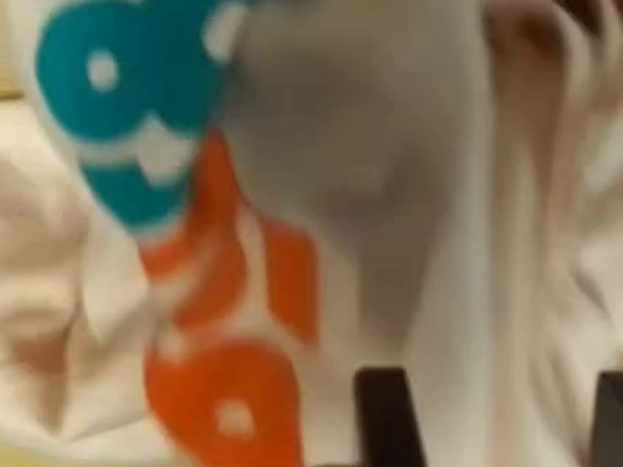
the spot at pixel (102,37) camera depth: 0.225 m
farther from camera (the spot at pixel (64,319) vs the spot at pixel (204,117)): The spot at pixel (64,319)
the spot at pixel (133,214) distance from lens: 0.237 m
real distance the spot at pixel (171,64) to the spot at pixel (102,37): 0.014 m
